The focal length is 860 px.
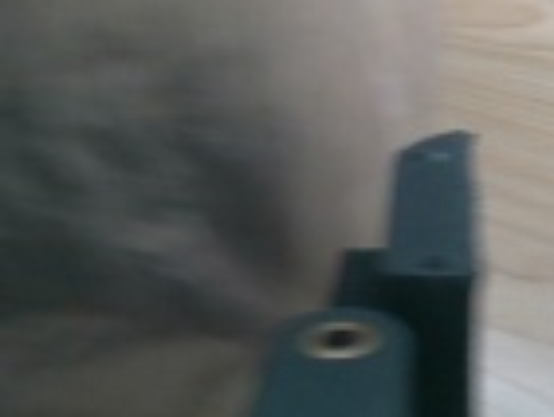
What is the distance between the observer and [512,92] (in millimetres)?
247

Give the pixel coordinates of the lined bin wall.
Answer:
(17, 76)

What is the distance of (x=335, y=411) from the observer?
6.4 centimetres

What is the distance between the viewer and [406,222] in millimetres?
86

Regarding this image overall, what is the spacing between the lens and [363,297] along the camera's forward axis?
8.2 centimetres

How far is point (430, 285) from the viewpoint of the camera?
76 millimetres

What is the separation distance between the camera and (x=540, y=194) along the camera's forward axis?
0.219m
